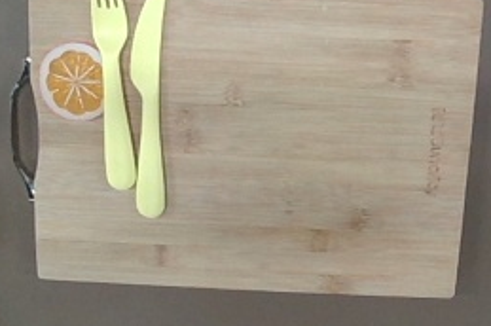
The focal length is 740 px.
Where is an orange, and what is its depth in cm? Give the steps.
Position in the image: (71, 72)
Endpoints: (71, 42), (71, 118)
Span in the image = 118 - 42 = 76 px
Actual span ≈ 5.6 cm
Distance = focal length · actual span / span in the image = 740 · 5.6 / 76 = 54.5 cm
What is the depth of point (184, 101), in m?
0.545
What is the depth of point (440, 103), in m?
0.548
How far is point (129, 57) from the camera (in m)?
0.536
